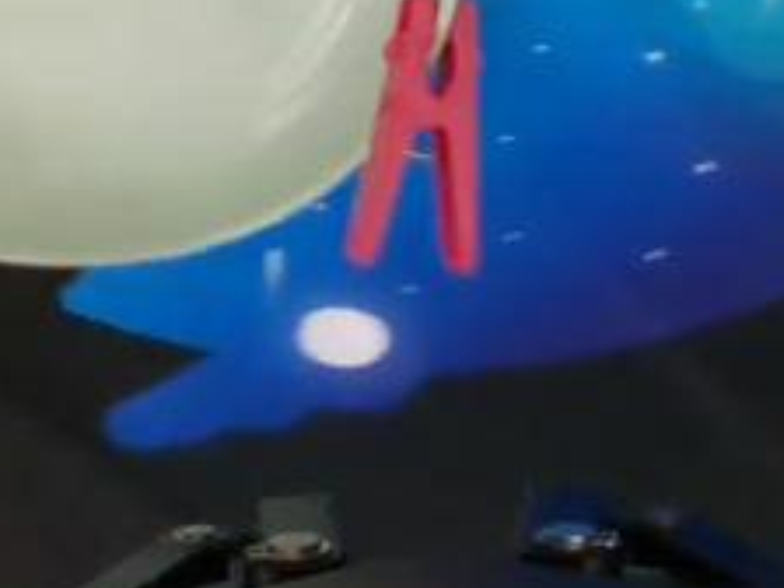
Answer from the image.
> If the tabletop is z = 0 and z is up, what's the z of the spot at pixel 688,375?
0 millimetres
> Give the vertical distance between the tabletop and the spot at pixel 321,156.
19 millimetres
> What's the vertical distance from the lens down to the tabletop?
285 millimetres
